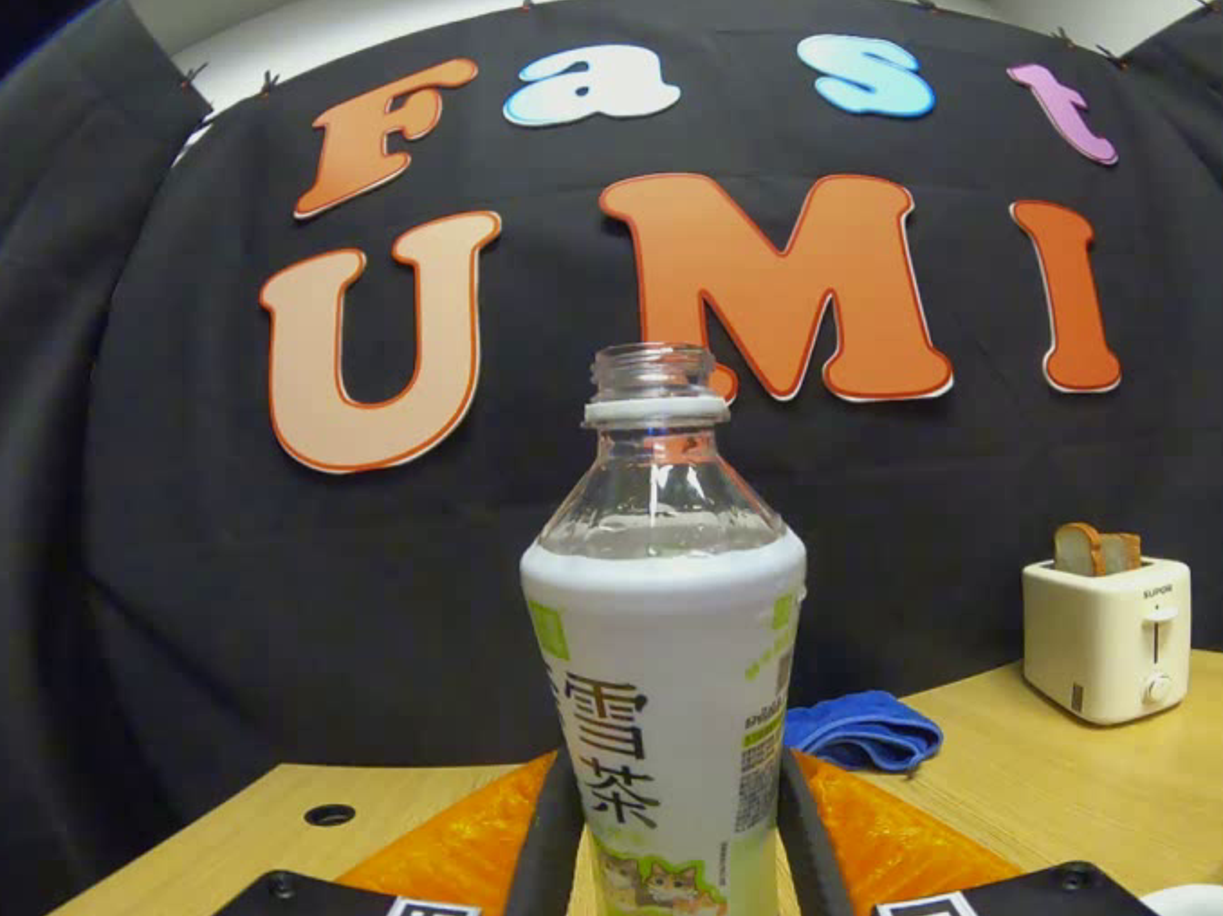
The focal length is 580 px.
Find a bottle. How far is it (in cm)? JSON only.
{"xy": [661, 565], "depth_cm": 8.7}
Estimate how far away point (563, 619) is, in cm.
9.2
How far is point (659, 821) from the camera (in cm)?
9.7
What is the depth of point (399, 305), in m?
0.509
